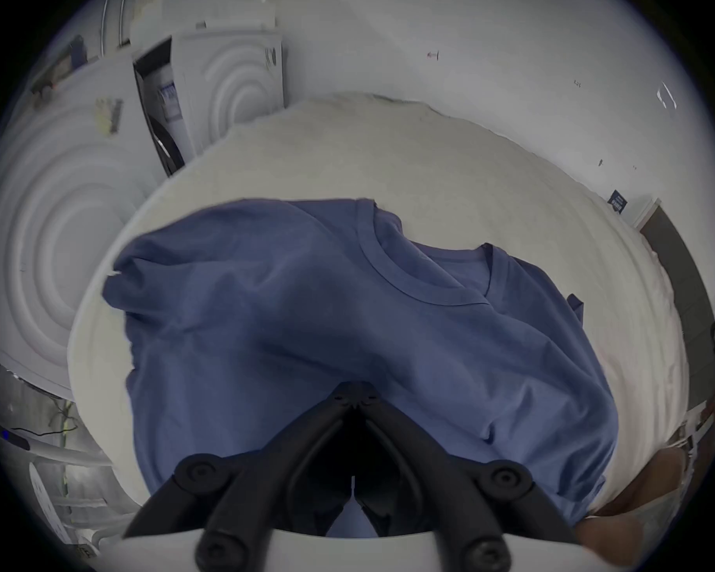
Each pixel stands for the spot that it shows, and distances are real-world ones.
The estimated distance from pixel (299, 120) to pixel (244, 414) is fifty-five centimetres.
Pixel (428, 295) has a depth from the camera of eighteen centimetres.
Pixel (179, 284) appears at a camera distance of sixteen centimetres.
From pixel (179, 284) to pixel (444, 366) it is twenty-three centimetres.
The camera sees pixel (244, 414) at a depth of twelve centimetres.
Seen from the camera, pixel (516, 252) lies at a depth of twenty-three centimetres.
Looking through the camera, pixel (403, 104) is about sixty centimetres away.
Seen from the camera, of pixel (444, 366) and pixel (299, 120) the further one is pixel (299, 120).
